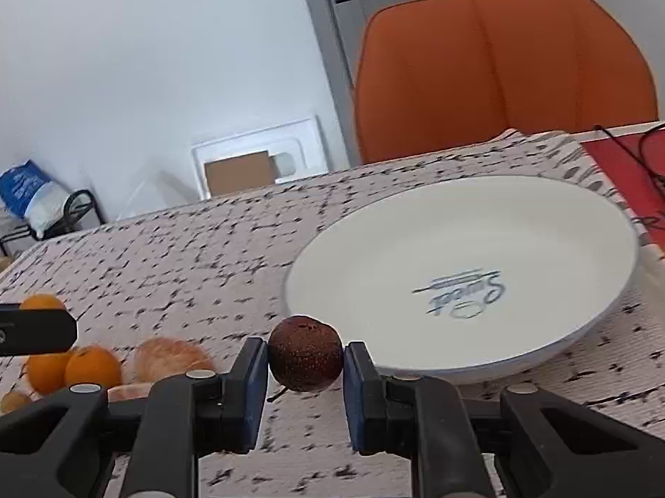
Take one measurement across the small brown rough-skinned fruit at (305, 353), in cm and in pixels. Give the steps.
Actual size ≈ 1.9 cm
Endpoints: (303, 315), (308, 391)
Size in pixels = √((308 − 303)² + (391 − 315)²) = 76 px
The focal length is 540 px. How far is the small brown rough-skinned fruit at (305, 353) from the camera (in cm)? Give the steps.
Depth = focal length × actual size / size in pixels = 540 × 1.9 / 76 = 13.5 cm
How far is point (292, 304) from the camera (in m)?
0.296
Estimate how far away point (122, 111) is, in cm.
187.9
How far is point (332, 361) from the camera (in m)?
0.126
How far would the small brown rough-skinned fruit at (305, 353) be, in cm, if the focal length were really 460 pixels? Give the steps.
Depth = focal length × actual size / size in pixels = 460 × 1.9 / 76 = 11.5 cm
